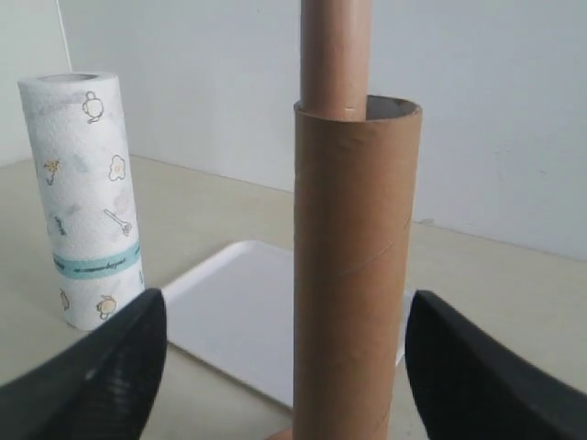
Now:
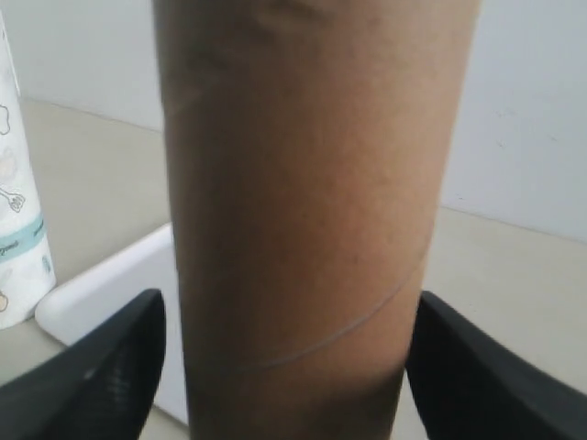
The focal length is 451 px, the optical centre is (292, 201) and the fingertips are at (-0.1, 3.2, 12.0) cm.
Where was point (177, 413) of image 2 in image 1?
[240, 377]
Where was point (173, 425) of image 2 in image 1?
[235, 385]
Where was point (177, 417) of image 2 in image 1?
[240, 380]
